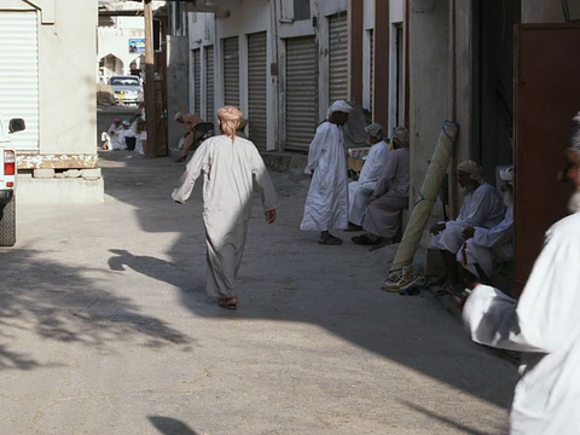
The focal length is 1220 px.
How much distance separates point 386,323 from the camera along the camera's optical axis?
929 cm

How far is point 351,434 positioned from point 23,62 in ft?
44.1

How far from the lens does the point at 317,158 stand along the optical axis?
46.2 ft

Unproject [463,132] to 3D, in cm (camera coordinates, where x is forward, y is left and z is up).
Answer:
(1119, -159, 78)

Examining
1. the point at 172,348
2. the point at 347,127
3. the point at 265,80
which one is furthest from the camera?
the point at 265,80

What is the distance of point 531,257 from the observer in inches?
325

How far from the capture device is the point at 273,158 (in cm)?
2425

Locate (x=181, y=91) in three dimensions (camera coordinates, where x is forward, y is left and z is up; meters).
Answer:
(33.88, 3.01, 3.52)

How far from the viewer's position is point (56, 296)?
10.1 metres

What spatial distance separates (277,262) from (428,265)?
83.2 inches

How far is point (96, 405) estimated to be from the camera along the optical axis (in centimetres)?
659

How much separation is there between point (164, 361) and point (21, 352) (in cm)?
98

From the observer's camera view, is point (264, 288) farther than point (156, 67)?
No

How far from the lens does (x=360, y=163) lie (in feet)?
54.1

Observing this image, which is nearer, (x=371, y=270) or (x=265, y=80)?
(x=371, y=270)

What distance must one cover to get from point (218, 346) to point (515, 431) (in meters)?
5.24

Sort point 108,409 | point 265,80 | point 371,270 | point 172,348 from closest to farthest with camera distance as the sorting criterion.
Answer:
1. point 108,409
2. point 172,348
3. point 371,270
4. point 265,80

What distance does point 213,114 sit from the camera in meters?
30.8

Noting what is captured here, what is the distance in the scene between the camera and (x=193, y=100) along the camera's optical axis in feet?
109

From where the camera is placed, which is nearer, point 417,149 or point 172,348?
point 172,348

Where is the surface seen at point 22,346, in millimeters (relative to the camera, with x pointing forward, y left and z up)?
(8116, 1792, -862)

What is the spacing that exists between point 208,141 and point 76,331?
2.15 metres

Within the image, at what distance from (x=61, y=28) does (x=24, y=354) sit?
1130 cm
